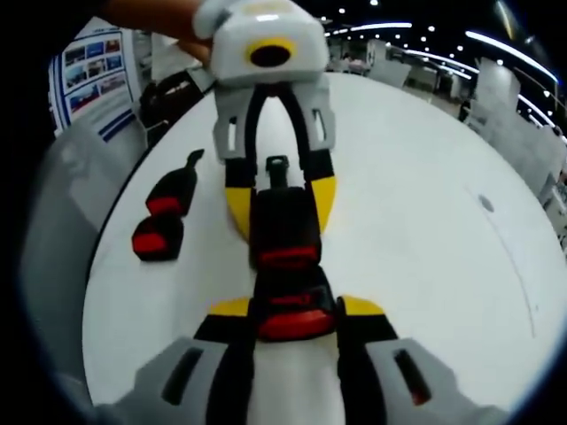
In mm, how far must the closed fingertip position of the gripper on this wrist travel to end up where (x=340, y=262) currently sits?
49

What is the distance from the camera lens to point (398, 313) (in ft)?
0.367

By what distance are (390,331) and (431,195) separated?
212 mm

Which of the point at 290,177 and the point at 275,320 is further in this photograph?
the point at 290,177

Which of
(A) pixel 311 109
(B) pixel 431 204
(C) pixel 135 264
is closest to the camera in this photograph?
(A) pixel 311 109

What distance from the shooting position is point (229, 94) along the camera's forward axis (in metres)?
0.111

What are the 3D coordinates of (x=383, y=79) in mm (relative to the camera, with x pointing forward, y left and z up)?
(979, -695, 1026)

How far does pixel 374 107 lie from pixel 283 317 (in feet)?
1.860

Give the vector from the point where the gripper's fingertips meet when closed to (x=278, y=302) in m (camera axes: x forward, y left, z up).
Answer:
(-0.024, 0.011, 0.012)

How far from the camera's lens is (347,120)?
349mm

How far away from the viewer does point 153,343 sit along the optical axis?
96 millimetres

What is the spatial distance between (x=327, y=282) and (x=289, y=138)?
24.6cm

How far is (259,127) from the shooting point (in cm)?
32.9

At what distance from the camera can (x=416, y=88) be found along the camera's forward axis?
330.4 centimetres

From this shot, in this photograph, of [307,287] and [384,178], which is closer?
[307,287]

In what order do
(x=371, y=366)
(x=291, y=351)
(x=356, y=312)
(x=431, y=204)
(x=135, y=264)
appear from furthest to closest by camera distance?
(x=431, y=204) > (x=135, y=264) > (x=291, y=351) > (x=356, y=312) > (x=371, y=366)

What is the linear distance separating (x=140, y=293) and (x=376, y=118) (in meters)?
0.530

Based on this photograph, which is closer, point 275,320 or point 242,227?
point 275,320

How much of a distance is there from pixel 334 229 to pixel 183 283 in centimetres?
14.3

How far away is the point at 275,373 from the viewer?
0.091m

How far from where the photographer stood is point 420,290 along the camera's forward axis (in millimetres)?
121

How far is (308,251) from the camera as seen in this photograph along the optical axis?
4.78 inches

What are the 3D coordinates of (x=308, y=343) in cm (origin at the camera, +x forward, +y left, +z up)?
(10.6, -1.3, -8.6)

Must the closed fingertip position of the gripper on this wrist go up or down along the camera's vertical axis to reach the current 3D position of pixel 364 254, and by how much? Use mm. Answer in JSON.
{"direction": "up", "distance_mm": 30}

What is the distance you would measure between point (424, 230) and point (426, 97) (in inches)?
208.53

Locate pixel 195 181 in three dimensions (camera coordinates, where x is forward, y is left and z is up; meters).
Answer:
(0.213, 0.119, 0.044)

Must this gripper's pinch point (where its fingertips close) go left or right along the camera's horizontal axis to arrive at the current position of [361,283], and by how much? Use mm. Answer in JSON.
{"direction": "right", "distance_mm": 52}
